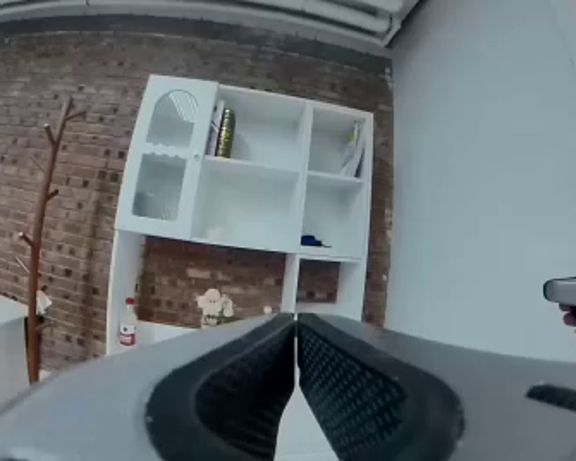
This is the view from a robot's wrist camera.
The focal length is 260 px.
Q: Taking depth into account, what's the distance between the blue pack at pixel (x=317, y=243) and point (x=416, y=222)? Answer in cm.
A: 54.1 cm.
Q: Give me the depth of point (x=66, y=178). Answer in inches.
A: 44.3 in.
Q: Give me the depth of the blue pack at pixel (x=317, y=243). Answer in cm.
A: 112.7 cm.
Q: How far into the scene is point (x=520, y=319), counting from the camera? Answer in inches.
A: 26.5 in.
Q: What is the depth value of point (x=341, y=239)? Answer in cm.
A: 125.8 cm.
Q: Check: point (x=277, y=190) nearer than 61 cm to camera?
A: Nope.
